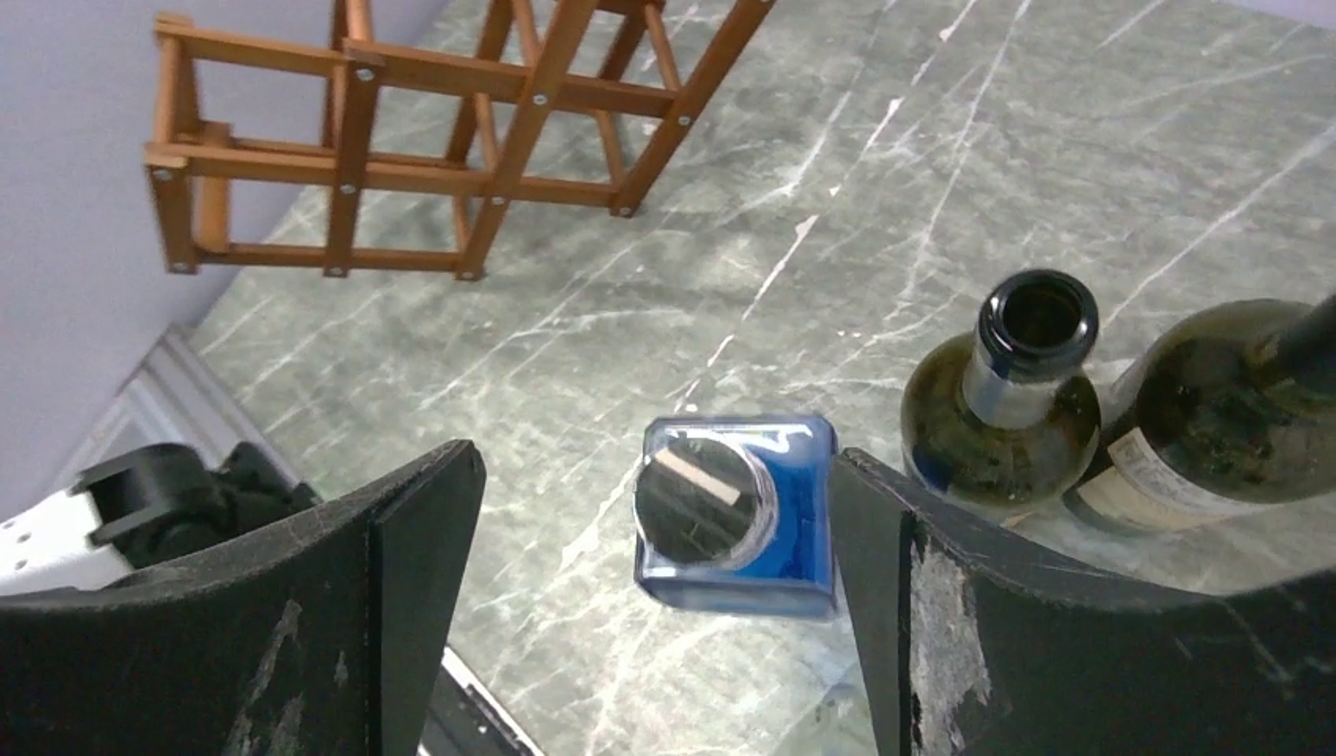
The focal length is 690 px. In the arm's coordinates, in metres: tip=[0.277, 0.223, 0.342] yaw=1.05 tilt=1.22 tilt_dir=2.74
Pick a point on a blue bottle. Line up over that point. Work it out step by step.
Blue bottle: pixel (731, 512)
Spot straight below the gripper: (681, 476)
Offset right in the picture ~ 0.012 m
Offset up in the picture ~ -0.008 m
Picture right, in the arm's axes = (cos(yaw), sin(yaw)) = (cos(1.05), sin(1.05)) = (0.498, 0.867)
Picture up, in the arm's axes = (-sin(yaw), cos(yaw)) = (-0.867, 0.498)
Move = offset right * picture right + offset up * picture up = 0.012 * (0.498, 0.867) + (-0.008) * (-0.867, 0.498) = (0.013, 0.006) m
New position = tip + move = (0.277, 0.223) + (0.013, 0.006) = (0.290, 0.229) m
Length of the move = sqrt(0.013**2 + 0.006**2) = 0.014 m
Lined up to begin with (within 0.02 m)? 0.014 < 0.02, so yes
